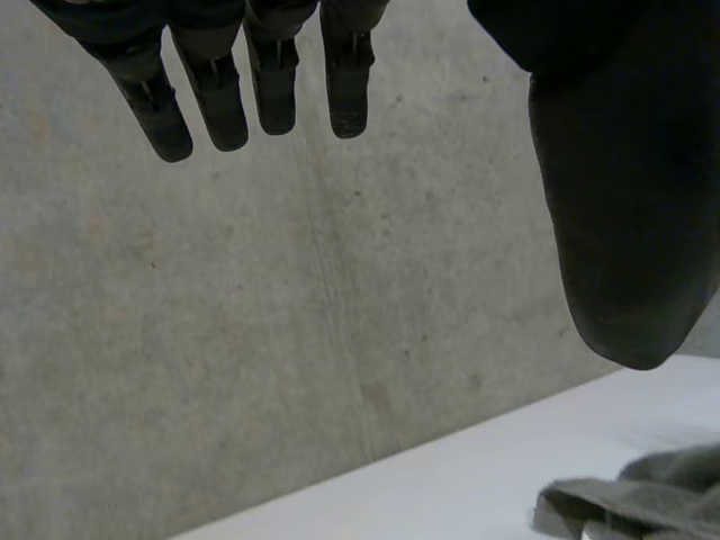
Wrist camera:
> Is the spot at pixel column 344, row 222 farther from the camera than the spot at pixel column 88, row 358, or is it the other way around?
the spot at pixel column 344, row 222
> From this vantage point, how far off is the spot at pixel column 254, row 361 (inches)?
around 25.8 inches
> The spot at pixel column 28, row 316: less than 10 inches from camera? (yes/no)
no
